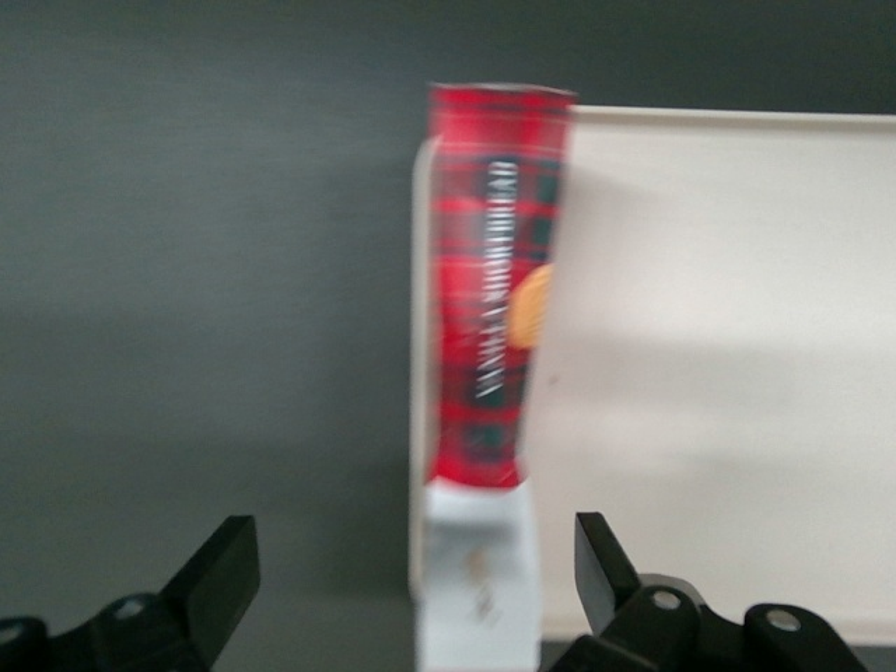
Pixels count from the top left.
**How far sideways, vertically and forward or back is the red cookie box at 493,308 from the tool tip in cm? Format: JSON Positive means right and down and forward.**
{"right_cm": 2.4, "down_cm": -6.3, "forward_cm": 0.3}

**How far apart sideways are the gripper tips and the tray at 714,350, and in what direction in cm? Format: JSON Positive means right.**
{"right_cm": 14.7}

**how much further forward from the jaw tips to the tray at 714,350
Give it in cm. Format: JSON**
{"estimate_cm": 11.8}

